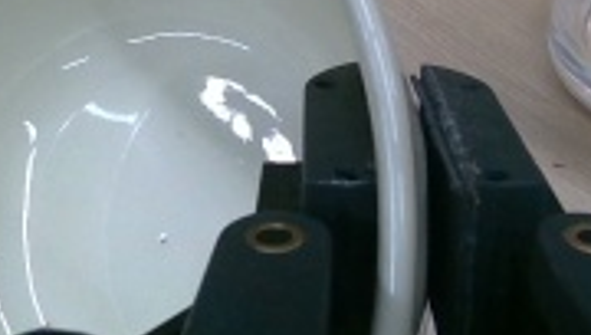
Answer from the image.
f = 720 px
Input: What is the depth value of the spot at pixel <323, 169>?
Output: Approximately 8.0cm
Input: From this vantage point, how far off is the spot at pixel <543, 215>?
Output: Approximately 7.5cm
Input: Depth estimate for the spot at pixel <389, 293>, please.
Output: Approximately 7.8cm
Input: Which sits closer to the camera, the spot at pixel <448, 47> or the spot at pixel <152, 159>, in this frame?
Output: The spot at pixel <152, 159>
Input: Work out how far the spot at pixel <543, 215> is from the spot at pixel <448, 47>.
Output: Approximately 16.6cm
